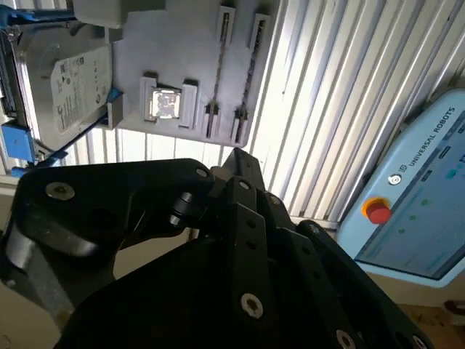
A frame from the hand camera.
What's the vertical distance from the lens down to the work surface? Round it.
About 14 in.
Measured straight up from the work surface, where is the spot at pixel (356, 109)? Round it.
About 0 in.
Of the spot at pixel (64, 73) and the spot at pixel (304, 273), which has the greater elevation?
The spot at pixel (304, 273).
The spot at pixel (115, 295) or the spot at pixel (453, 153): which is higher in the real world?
The spot at pixel (115, 295).
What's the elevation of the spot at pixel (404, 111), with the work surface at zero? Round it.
About 0 in.
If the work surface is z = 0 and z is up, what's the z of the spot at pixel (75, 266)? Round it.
About 12 in.
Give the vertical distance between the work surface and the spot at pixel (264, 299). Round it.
About 12 in.
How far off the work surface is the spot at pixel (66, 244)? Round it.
About 12 in.
